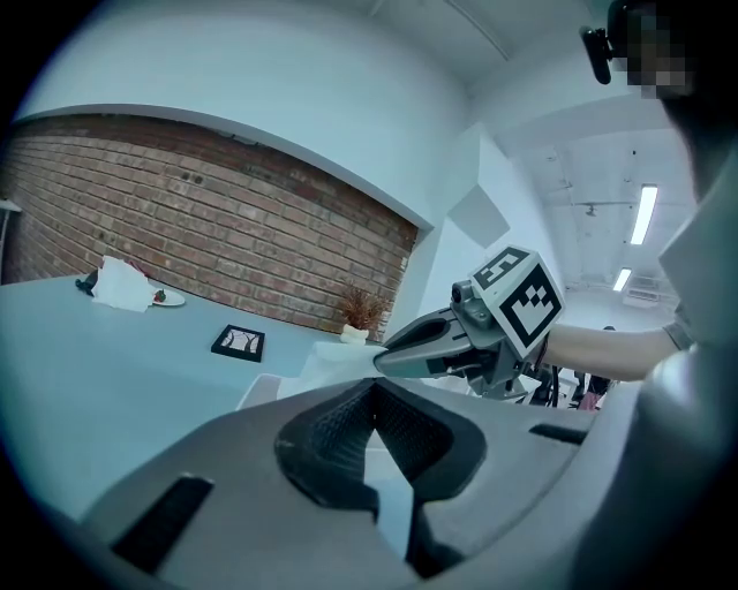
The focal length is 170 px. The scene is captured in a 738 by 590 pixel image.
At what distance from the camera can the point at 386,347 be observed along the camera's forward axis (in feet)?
0.637

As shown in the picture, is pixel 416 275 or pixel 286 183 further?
pixel 416 275

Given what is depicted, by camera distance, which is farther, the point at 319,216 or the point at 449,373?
the point at 319,216

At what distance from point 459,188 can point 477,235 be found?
29.8cm

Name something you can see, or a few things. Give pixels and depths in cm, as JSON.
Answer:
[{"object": "tissue", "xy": [336, 358], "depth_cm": 17.3}]

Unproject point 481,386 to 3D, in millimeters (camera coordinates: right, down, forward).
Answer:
(121, 101, 158)

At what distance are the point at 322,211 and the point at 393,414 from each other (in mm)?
795

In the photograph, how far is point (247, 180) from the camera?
0.553 meters

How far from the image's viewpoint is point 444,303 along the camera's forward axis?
2.796 feet

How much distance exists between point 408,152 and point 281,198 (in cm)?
64.3

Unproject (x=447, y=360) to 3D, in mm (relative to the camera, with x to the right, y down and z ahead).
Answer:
(75, 64, 155)

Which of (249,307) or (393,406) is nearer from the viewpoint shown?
(393,406)

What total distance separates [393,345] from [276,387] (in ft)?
0.617

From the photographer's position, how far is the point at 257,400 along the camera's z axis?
195 millimetres

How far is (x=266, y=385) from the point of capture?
218 millimetres

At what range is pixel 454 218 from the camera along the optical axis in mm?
814

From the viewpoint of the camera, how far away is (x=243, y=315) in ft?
1.872

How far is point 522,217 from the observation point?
144.2 cm
